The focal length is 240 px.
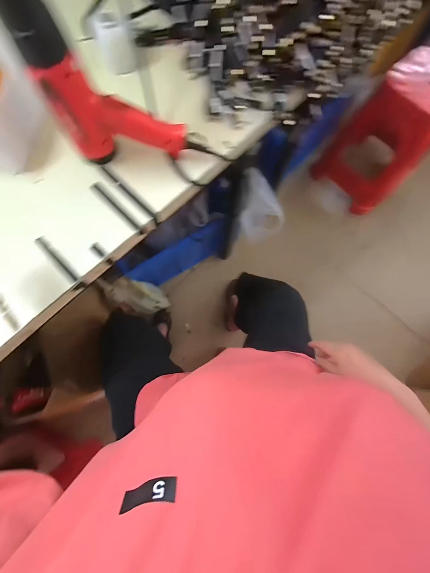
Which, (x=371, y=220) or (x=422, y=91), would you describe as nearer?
(x=422, y=91)

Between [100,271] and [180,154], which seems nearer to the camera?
[100,271]

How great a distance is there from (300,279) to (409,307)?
73.6cm

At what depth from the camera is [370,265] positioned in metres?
1.45

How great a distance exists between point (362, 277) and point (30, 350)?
174.8 centimetres

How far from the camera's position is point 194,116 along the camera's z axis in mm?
446

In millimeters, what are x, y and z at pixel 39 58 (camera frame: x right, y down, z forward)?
(-203, -263, 273)

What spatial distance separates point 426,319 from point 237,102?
1.39 m

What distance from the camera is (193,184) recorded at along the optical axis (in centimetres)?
41.8

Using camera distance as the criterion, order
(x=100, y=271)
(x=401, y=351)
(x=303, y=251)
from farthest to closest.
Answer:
(x=303, y=251) → (x=401, y=351) → (x=100, y=271)

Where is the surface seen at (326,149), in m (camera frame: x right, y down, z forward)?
(0.581, -0.715, 1.269)

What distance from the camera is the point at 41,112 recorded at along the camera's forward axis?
38.7cm

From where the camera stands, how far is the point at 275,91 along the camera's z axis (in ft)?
1.51

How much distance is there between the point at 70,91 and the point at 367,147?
126.6 centimetres

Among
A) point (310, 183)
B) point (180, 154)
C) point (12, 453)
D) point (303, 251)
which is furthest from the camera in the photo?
point (303, 251)

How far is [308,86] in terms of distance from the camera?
1.520 feet

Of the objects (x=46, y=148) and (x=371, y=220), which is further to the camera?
(x=371, y=220)

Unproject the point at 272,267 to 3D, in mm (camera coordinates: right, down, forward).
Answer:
(496, -161, 2071)

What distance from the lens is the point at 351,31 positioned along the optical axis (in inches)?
17.73

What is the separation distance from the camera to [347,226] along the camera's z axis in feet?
4.72

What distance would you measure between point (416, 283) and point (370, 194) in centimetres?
50.9

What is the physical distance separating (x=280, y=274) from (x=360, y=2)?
1679 mm

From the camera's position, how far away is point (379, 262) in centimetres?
139.1
